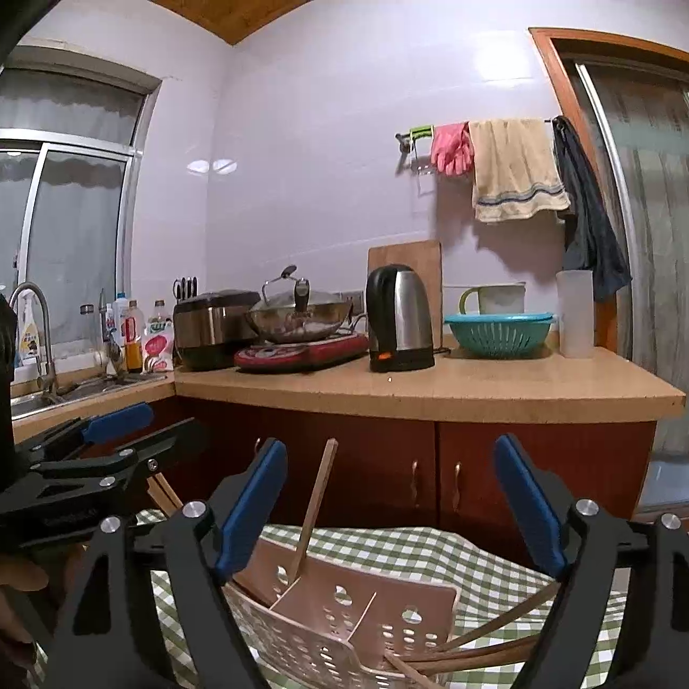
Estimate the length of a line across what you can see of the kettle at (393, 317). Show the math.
Actual size ≈ 13.8 cm
Edges: (367, 319), (429, 315)
Size in the image = √((429 − 367)² + (319 − 315)²) = 62 px
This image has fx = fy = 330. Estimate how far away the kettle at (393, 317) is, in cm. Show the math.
Distance from the camera = focal length × actual size ÷ size in the image = 330 × 13.8 ÷ 62 = 73.5 cm
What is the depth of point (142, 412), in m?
0.183
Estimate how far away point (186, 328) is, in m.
0.858
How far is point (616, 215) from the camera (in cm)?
85.9
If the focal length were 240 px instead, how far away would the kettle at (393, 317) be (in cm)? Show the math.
Distance from the camera = focal length × actual size ÷ size in the image = 240 × 13.8 ÷ 62 = 53.4 cm
